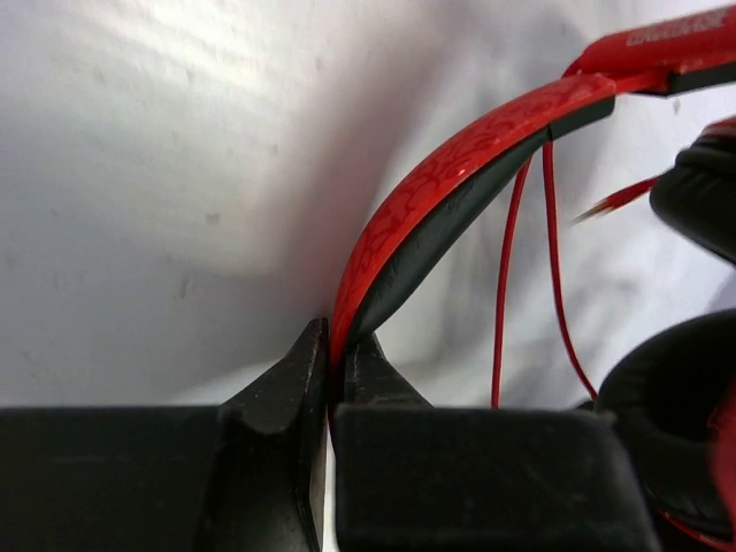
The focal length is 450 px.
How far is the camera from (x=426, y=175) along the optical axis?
0.344ft

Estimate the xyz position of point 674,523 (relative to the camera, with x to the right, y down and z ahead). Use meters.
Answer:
(0.100, 0.078, 0.142)

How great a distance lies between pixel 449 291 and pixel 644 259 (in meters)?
0.193

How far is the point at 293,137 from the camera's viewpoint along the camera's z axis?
11.4 centimetres

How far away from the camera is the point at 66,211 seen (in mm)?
93

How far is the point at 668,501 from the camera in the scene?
0.137 meters

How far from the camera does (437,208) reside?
102 millimetres

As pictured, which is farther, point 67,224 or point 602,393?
point 602,393

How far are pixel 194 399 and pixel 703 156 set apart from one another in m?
0.156

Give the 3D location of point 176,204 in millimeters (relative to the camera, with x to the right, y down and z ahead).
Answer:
(-43, -18, 105)

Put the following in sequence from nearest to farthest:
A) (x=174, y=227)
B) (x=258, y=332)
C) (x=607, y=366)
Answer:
(x=174, y=227) → (x=258, y=332) → (x=607, y=366)

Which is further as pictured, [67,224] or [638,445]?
[638,445]

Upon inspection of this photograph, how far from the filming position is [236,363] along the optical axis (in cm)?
13.8

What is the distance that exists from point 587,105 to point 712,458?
113 millimetres

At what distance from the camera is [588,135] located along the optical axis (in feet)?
0.625

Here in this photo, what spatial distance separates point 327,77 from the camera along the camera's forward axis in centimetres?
11.2

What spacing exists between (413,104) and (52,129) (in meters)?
0.090
